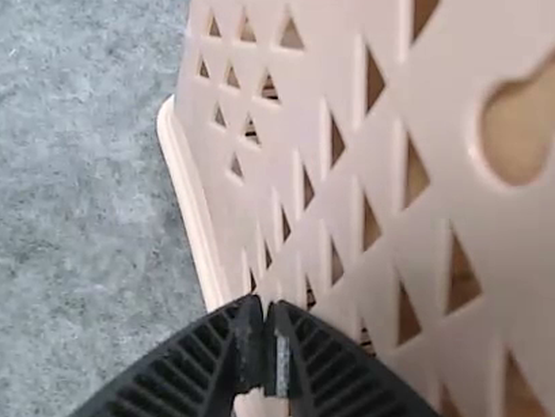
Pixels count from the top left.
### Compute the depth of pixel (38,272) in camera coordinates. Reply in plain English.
About 18 cm from the camera.

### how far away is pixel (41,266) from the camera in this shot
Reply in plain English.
Around 18 cm.

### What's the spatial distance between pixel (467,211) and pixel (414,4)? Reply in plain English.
It comes to 3 cm.

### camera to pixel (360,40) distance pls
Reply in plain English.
Depth: 10 cm.

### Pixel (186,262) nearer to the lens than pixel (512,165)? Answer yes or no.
no

